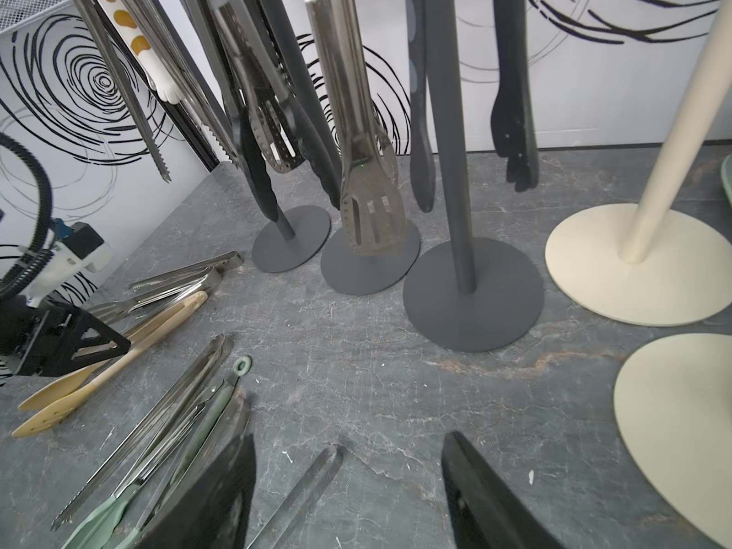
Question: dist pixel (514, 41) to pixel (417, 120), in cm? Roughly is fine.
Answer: approx. 4 centimeters

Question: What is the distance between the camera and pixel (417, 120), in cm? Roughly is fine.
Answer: approx. 14 centimeters

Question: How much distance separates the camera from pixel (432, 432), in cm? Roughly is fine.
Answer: approx. 27 centimeters

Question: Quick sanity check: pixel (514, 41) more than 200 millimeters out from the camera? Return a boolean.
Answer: false

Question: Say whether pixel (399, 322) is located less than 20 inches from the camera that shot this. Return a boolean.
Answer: true

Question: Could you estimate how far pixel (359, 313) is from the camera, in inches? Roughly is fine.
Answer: approx. 14 inches

